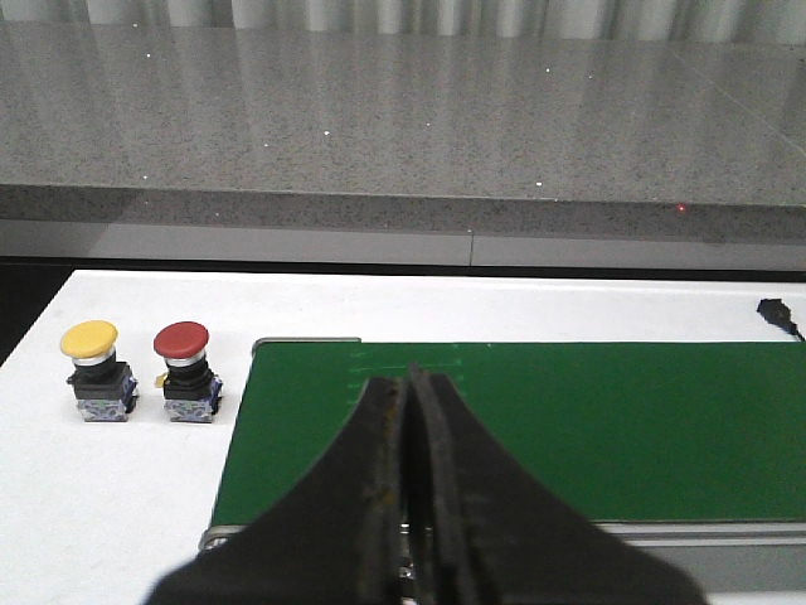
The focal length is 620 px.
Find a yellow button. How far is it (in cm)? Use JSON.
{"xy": [88, 339], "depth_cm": 44.8}
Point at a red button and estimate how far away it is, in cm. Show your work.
Pixel: (180, 340)
Endpoints: (154, 340), (207, 340)
Apparent span = 207 - 154 = 53 px
Physical span ~ 3.7 cm
Depth = focal length * physical span / apparent span = 620 * 3.7 / 53 = 43.3 cm
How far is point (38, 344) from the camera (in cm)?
55.6
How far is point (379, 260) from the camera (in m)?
0.649
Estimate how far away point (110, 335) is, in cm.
45.3
